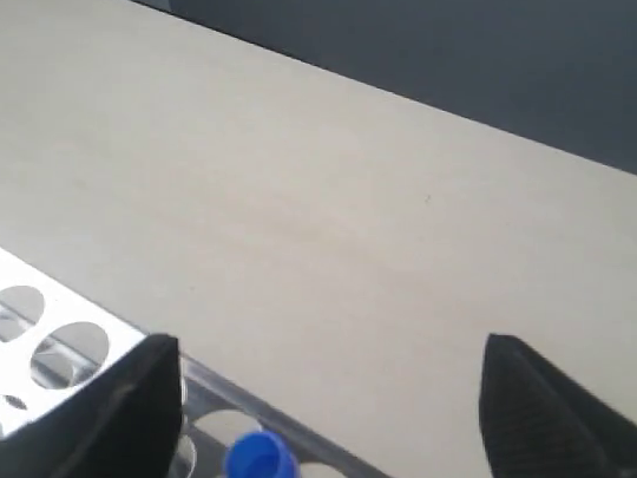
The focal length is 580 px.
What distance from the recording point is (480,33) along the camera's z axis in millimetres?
652

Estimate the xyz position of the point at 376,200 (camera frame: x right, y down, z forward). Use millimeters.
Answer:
(35, -23, 343)

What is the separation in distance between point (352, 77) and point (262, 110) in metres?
0.440

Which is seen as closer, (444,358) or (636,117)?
(444,358)

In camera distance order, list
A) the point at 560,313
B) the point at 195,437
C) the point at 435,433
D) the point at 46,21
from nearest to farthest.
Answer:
1. the point at 195,437
2. the point at 435,433
3. the point at 560,313
4. the point at 46,21

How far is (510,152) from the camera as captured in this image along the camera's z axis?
1.252 feet

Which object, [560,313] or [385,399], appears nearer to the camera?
[385,399]

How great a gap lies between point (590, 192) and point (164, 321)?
0.259 meters

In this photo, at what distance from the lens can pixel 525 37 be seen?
620mm

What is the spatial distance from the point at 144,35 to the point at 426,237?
0.315m

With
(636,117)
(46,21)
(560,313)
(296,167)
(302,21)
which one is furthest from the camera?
(302,21)

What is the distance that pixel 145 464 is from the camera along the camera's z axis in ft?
0.337

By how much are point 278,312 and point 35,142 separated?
8.27 inches

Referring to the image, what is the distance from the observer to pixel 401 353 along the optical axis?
0.874 ft

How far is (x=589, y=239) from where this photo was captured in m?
0.323

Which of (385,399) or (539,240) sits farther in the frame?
(539,240)

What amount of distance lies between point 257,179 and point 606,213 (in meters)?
0.209

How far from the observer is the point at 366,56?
780mm

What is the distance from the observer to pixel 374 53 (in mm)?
768

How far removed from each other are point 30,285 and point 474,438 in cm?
17.4

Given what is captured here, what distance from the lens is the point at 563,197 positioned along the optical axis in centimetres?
34.9

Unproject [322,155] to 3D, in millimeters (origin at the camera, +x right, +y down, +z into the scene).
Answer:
(3, -54, 375)

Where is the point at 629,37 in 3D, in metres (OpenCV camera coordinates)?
(0.301, -0.195, 0.552)
